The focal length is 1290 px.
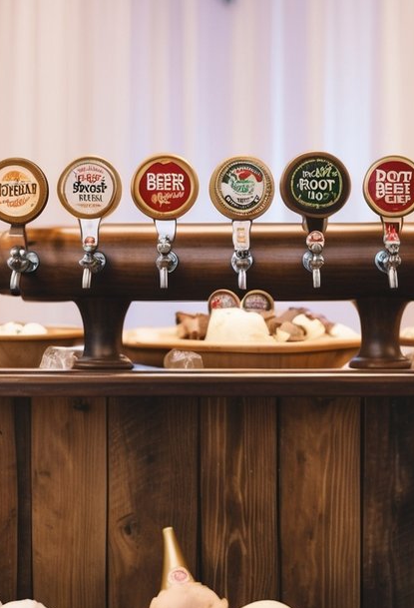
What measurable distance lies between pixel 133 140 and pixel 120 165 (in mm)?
97

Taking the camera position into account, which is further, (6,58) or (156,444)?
(6,58)

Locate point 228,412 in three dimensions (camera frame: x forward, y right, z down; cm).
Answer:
(189, 3, 16)

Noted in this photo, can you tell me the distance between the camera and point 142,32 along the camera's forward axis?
4347 millimetres

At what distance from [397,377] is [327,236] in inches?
9.8

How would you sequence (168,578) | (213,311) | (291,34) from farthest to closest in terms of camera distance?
(291,34), (213,311), (168,578)

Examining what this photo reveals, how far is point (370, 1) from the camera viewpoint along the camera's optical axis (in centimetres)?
434

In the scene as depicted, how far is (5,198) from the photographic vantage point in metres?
1.94

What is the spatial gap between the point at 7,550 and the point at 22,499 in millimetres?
78

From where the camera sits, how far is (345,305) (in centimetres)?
431

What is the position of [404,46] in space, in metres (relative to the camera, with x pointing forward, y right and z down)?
(4.34, 0.67, -0.87)

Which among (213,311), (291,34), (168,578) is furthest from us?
(291,34)

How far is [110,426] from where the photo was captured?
1891mm

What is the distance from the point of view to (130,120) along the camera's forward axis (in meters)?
4.36

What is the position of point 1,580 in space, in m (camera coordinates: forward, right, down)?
(1.90, -0.30, 0.41)

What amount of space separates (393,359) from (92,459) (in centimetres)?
48

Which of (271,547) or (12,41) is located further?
(12,41)

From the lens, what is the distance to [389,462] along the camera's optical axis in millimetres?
1889

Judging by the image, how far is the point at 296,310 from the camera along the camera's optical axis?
7.31 ft

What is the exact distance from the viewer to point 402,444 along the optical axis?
6.20ft

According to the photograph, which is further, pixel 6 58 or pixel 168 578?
pixel 6 58

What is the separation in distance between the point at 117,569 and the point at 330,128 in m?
2.71

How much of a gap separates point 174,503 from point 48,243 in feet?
1.43
